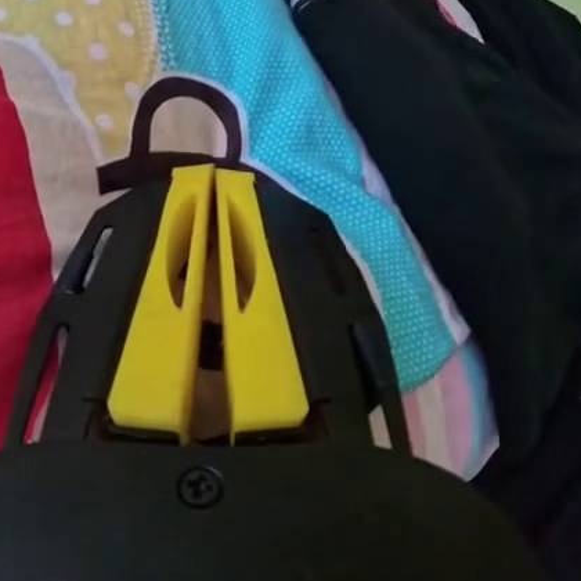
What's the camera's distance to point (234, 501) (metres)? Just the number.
0.054
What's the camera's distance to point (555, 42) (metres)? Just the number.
0.495
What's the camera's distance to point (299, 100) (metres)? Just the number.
0.193
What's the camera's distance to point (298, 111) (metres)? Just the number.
0.191
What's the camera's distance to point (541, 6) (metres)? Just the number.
0.517
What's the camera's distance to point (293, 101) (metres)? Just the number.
0.191
